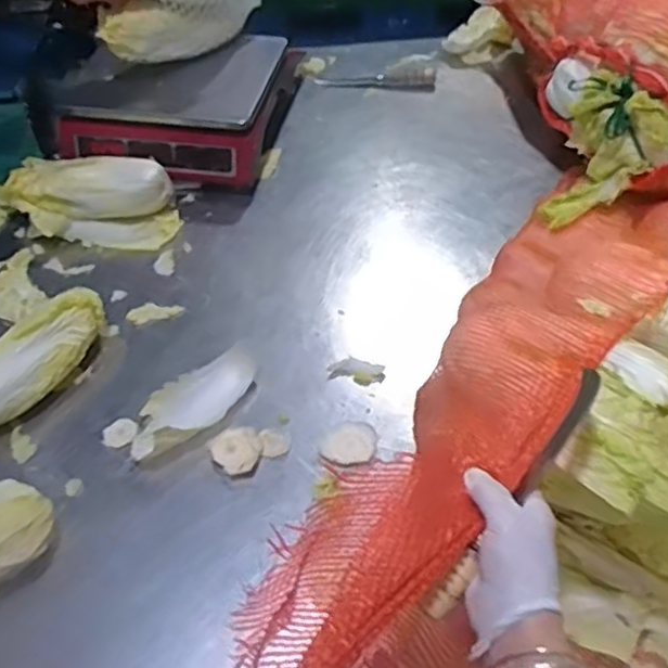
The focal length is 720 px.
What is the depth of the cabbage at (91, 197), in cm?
100.4
